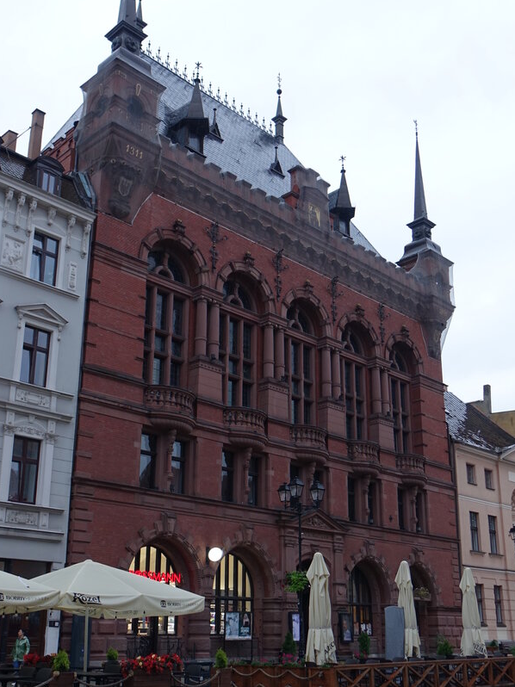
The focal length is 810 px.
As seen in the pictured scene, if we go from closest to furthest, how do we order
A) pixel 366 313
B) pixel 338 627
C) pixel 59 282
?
pixel 59 282
pixel 338 627
pixel 366 313

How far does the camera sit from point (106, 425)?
87.6 feet

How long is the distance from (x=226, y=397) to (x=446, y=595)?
16.0 m

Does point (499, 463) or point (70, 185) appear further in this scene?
point (499, 463)

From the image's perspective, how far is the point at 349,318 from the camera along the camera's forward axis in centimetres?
3783

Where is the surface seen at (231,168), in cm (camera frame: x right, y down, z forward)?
(-123, -813, 3833)

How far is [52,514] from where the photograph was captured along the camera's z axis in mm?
24597

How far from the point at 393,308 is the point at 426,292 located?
276 centimetres

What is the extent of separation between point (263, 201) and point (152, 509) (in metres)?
14.3

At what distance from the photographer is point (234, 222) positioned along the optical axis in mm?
33503

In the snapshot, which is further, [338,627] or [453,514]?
[453,514]

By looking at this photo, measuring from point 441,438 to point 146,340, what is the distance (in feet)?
61.3

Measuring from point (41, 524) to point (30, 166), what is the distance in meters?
12.0

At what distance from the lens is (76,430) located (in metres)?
25.9

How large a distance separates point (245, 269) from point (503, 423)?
3240 cm

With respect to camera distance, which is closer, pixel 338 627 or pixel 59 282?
pixel 59 282

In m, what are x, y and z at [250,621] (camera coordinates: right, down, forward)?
(-0.27, 10.33, 29.82)

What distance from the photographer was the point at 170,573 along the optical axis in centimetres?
2759

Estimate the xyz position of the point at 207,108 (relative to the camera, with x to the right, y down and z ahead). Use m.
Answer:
(-2.48, -11.53, 40.55)

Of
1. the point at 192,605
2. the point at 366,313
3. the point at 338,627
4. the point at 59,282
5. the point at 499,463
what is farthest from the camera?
the point at 499,463

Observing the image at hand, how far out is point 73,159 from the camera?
102 feet

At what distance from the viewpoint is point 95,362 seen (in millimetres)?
27051

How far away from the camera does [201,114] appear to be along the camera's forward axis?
1370 inches
